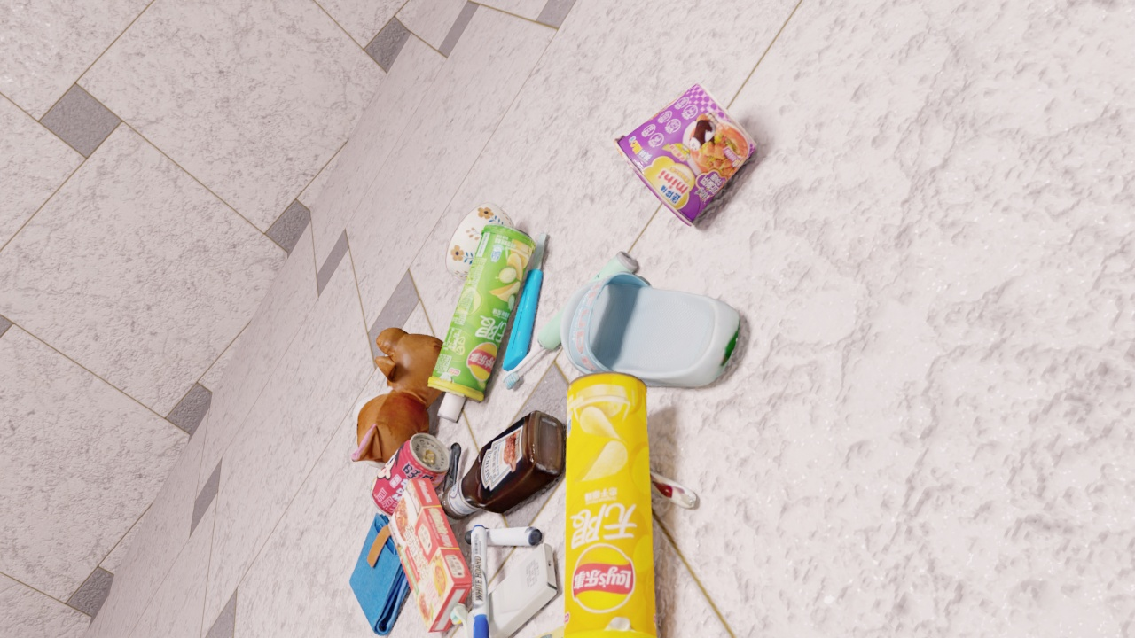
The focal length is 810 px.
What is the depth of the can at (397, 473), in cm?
100.2
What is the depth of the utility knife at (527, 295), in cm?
101.4
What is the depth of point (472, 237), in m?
1.069
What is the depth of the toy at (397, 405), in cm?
108.0
